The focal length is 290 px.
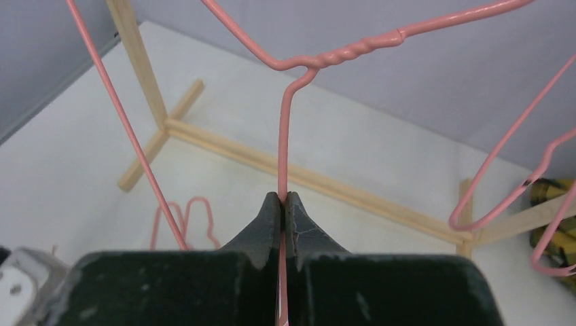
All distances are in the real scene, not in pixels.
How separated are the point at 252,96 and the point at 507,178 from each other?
578mm

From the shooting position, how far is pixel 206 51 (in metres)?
0.69

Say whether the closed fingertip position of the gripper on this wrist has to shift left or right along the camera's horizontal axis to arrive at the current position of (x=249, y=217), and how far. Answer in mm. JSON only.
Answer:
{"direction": "left", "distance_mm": 62}

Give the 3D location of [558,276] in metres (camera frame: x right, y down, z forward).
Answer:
(0.489, 0.202, 0.524)

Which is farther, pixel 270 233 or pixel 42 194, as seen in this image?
pixel 42 194

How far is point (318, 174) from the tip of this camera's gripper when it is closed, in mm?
399

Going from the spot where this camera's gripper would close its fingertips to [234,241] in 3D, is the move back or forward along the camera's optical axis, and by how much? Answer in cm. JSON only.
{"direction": "back", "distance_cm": 6.4}

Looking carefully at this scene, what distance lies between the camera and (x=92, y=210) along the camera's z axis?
48.2cm

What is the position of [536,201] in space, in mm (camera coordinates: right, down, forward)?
(466, 70, 543)

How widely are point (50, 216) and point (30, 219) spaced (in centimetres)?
2.9

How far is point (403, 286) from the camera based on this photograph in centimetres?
3.2

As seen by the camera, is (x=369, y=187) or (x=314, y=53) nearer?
(x=369, y=187)

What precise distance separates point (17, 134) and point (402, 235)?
0.72 meters

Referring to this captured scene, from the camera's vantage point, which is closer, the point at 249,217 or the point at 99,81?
the point at 249,217

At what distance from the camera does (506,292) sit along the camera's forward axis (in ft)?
1.65

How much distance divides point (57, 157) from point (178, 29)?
0.40 meters

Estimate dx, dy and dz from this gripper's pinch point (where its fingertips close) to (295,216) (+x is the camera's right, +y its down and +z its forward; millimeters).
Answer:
(5, 2, -43)

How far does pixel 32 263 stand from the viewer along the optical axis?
21.1 centimetres

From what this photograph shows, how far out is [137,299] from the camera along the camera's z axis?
0.104 ft

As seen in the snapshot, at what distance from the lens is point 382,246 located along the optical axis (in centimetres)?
51.4

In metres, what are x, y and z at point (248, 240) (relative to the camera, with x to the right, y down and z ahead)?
(-0.011, 0.022, 0.086)

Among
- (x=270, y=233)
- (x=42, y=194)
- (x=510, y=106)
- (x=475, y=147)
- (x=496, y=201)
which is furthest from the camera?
(x=475, y=147)

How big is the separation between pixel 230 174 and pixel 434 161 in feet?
1.40

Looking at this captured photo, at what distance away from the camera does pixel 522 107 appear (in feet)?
1.79

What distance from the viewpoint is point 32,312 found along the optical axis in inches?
8.04

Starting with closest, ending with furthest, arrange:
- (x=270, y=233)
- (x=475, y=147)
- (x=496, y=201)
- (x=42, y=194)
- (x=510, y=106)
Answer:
1. (x=270, y=233)
2. (x=42, y=194)
3. (x=510, y=106)
4. (x=496, y=201)
5. (x=475, y=147)

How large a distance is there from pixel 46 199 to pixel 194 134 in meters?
0.26
